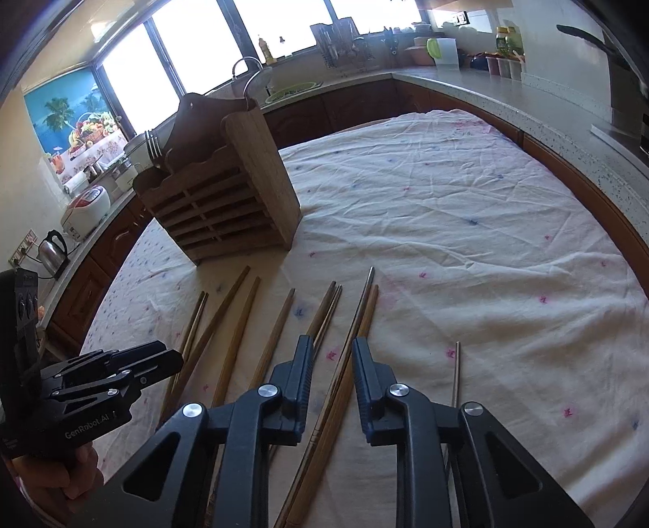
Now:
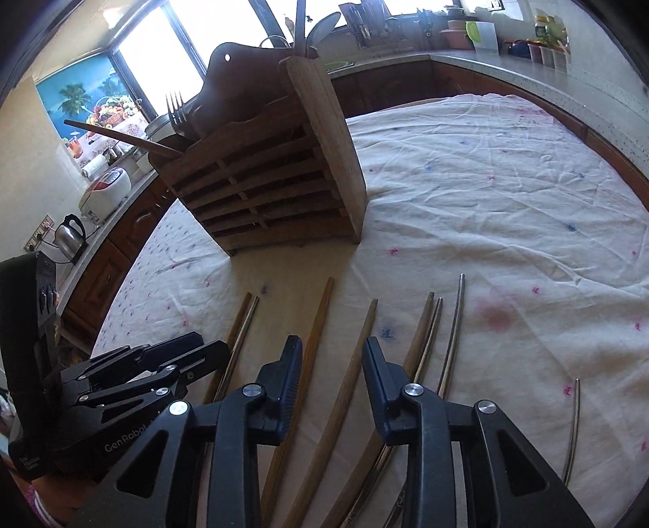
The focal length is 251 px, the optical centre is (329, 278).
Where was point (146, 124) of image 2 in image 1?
[125, 142]
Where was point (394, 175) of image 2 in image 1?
[326, 194]
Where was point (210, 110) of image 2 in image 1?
[178, 152]
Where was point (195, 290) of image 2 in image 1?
[169, 293]
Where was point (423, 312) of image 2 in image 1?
[325, 295]
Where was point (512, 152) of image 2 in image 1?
[434, 164]
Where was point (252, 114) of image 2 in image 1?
[209, 153]
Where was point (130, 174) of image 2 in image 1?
[109, 192]
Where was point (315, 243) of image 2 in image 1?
[258, 252]
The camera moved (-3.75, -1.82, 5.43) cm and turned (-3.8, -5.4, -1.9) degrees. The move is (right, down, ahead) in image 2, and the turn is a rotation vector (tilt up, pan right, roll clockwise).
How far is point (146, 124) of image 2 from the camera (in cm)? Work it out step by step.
In image 1: (125, 142)
Lens distortion: too large to triangulate
Estimated depth ≈ 145.0 cm
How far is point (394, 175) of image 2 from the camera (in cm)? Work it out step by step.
In image 1: (326, 194)
Lens distortion: too large to triangulate
Estimated depth ≈ 22.4 cm
